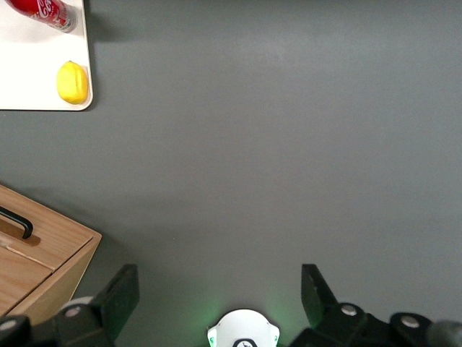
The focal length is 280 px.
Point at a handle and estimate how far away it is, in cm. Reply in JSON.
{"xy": [5, 212], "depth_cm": 52.2}
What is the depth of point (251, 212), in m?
0.660
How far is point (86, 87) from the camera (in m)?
0.573
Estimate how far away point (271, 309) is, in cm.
72.3
